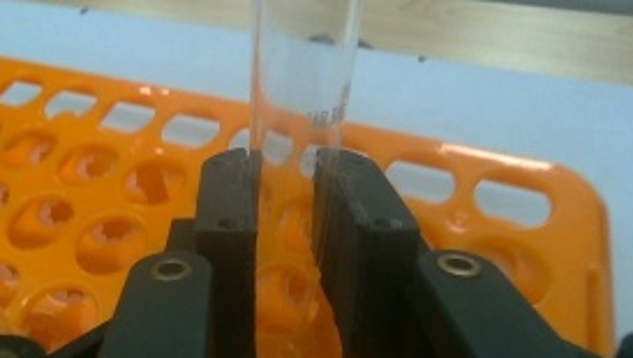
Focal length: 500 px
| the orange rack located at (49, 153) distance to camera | 6 inches |
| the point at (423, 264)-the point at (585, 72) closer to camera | the point at (423, 264) |
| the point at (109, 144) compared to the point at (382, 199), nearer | the point at (382, 199) |
